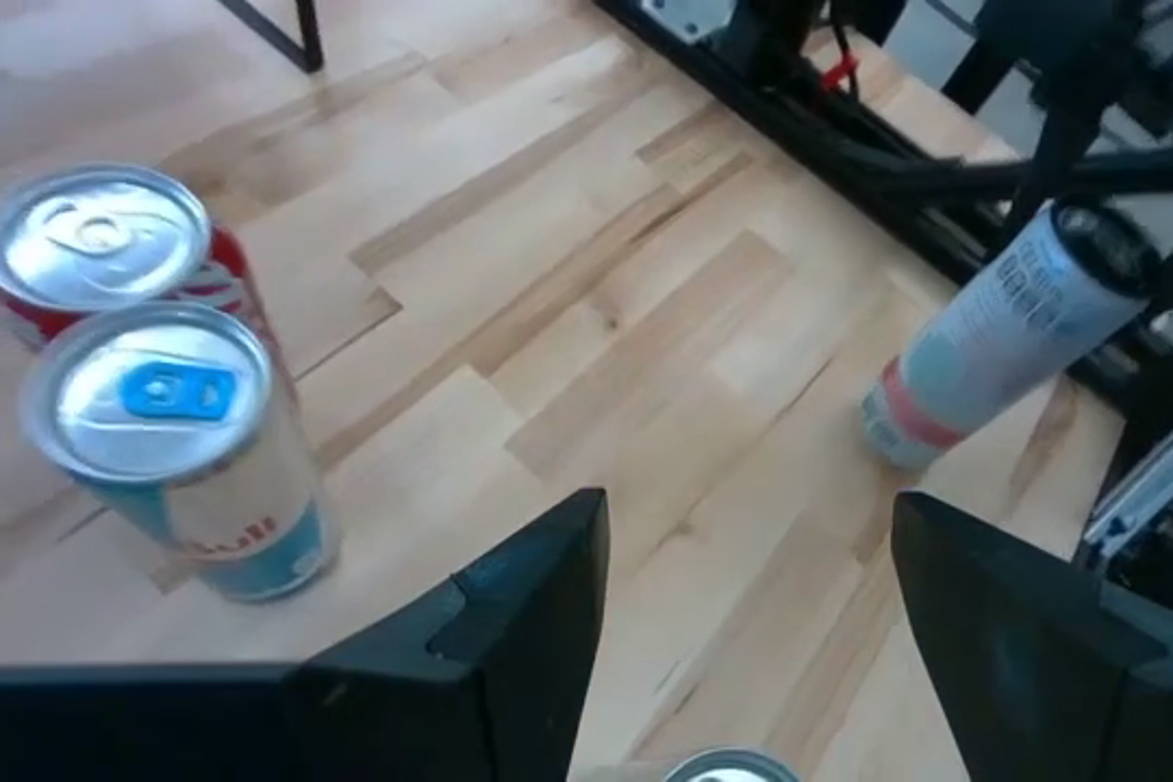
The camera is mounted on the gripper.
<question>If depth is the z coordinate along the optical axis, pointing away from the lens, is the depth of the silver can near <157, 415> lower than that of the tall white can near <1065, 285>?</question>
<answer>Yes</answer>
<question>If you faced the camera, which of your ears, right or left, would be farther from the silver can near <157, 415>?</question>
<answer>Left</answer>
<question>Would it be wrong to deny that the silver can near <157, 415> is to the left of the tall white can near <1065, 285>, from the camera's perspective?</question>
<answer>Yes</answer>
<question>Which half, top or bottom, does the tall white can near <1065, 285> occupy after the frame is given a three-quarter turn clockwise?</question>
<answer>Top</answer>
<question>Of the two sideways gaps around the red can near <109, 242>, is the gap to the left border the smaller one?</question>
<answer>Yes</answer>
<question>If the image were cropped to keep only x >= width / 2, would the red can near <109, 242> be cut out?</question>
<answer>Yes</answer>
